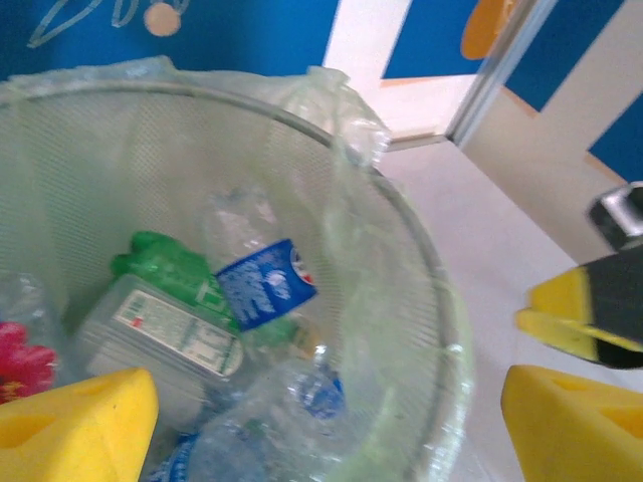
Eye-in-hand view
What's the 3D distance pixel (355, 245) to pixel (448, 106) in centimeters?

71.3 centimetres

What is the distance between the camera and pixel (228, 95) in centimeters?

24.5 centimetres

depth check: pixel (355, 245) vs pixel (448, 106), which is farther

pixel (448, 106)

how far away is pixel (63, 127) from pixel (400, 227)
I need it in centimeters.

19.1 centimetres

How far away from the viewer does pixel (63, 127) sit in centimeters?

21.2 centimetres

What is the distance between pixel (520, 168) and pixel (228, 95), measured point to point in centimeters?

72.5 centimetres

